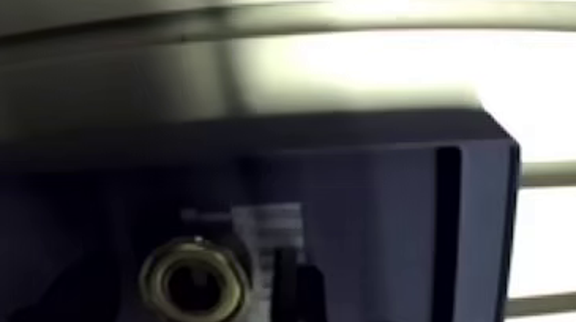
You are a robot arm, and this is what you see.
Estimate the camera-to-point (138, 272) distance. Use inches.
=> 7
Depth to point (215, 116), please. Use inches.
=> 7
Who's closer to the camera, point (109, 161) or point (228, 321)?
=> point (109, 161)
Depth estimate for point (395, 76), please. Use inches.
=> 7
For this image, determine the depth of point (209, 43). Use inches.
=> 7
